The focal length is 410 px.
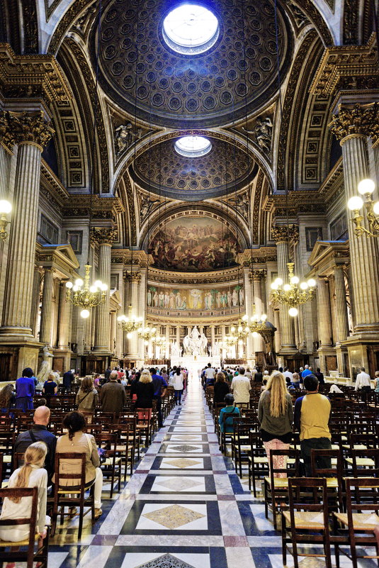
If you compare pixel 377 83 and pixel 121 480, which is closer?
pixel 121 480

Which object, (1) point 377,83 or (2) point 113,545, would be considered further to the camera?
(1) point 377,83

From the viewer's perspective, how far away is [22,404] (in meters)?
9.48

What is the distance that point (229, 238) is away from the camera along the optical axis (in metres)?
43.5

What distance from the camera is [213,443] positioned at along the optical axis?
9.43m

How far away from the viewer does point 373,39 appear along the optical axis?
40.4ft

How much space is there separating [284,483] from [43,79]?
1408cm

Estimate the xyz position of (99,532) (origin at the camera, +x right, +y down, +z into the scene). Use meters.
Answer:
(-0.95, 2.64, 4.30)

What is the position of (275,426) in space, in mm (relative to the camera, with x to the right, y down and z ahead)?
(1126, 1871, 5332)

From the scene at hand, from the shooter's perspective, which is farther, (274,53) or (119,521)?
(274,53)

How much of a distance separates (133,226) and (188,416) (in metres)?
23.5

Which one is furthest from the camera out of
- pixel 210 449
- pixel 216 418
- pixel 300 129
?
pixel 300 129

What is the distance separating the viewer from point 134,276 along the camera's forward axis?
35375mm

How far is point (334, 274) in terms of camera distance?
62.5 feet

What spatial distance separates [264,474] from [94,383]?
9.14 metres

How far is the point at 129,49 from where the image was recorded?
77.2ft

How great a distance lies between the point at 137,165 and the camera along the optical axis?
33.0m

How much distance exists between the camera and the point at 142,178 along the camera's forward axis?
3447cm

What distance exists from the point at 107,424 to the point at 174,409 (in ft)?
34.5

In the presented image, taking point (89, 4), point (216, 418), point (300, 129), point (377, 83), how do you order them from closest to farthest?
point (216, 418)
point (377, 83)
point (89, 4)
point (300, 129)

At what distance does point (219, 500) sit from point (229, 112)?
84.8ft

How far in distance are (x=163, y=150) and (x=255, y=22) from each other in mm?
12973

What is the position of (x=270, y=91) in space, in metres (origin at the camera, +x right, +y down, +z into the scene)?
(4.76, -11.37, 23.94)
